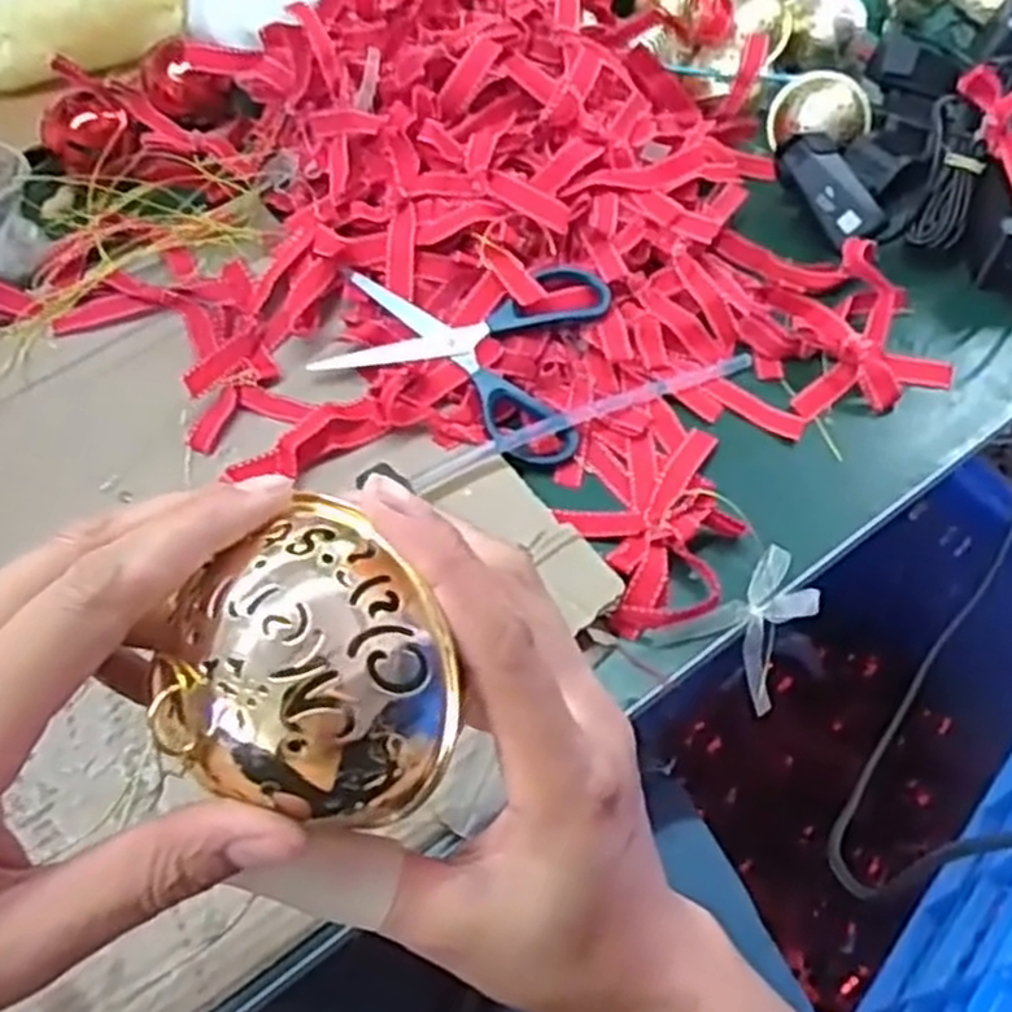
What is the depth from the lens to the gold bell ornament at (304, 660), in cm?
23.1
